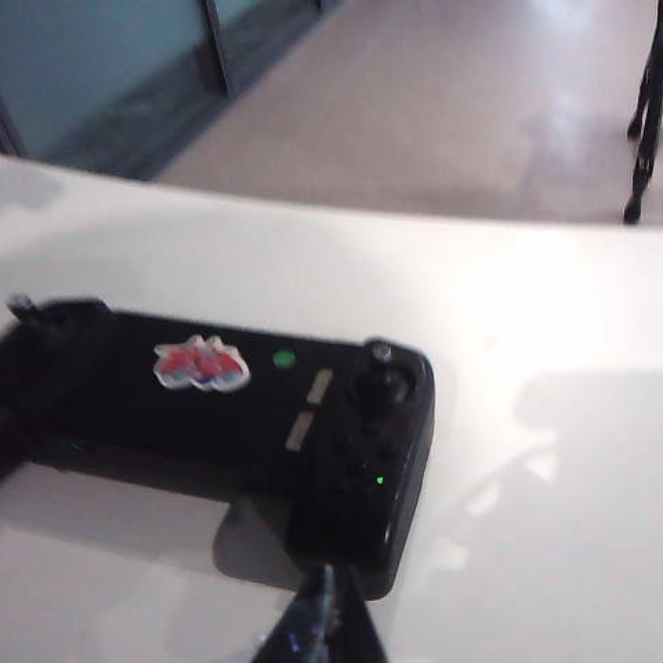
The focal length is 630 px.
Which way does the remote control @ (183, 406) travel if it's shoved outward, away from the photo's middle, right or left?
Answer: left
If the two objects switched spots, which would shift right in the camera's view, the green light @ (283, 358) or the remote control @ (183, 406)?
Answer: the remote control
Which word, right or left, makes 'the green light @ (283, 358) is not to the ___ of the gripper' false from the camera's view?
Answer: left
